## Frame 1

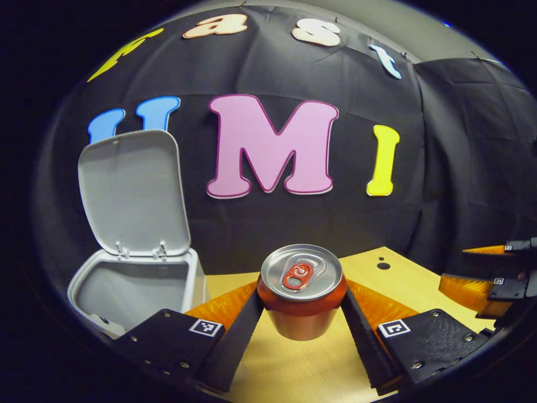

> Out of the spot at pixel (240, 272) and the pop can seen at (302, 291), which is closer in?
The pop can seen at (302, 291) is the nearer one.
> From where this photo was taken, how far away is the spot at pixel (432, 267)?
I'd estimate 22.3 in.
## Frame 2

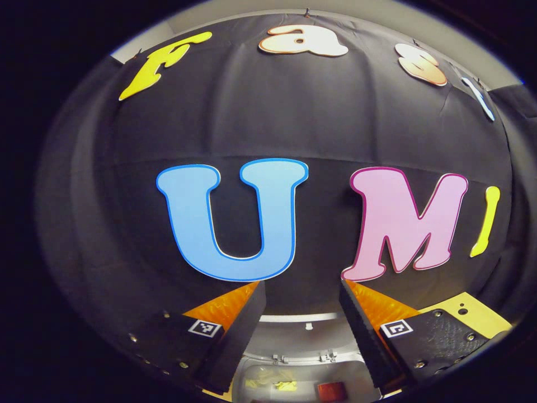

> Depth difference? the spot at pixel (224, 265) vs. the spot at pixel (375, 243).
My estimate is 1.9 in.
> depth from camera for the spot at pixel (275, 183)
Maybe 12.7 in.
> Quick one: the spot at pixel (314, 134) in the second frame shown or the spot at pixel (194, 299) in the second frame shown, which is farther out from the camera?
My answer is the spot at pixel (194, 299) in the second frame shown.
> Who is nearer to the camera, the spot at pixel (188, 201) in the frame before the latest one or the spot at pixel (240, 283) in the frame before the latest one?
Closer: the spot at pixel (188, 201) in the frame before the latest one
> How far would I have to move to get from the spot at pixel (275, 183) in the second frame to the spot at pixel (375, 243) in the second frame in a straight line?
They're about 10.1 in apart.
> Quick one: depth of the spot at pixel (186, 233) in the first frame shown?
It's about 9.2 in away.
